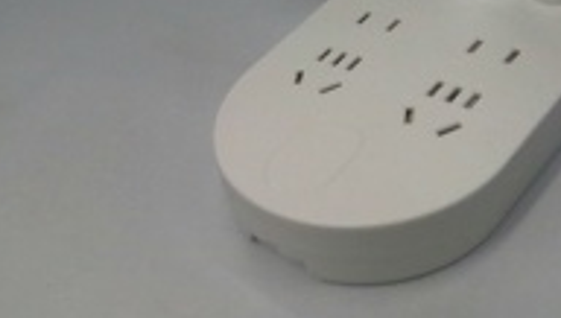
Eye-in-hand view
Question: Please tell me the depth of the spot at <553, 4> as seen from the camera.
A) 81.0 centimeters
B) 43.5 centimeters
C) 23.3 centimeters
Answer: C) 23.3 centimeters

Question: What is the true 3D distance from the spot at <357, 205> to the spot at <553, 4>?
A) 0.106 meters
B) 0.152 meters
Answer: A) 0.106 meters

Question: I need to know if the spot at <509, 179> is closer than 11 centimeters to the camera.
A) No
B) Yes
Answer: A) No

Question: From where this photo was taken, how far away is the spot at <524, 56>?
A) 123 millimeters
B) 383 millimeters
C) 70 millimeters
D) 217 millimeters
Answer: D) 217 millimeters

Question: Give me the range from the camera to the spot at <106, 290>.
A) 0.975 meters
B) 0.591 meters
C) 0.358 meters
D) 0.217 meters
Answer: D) 0.217 meters

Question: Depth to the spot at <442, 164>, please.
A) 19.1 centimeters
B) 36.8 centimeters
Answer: A) 19.1 centimeters

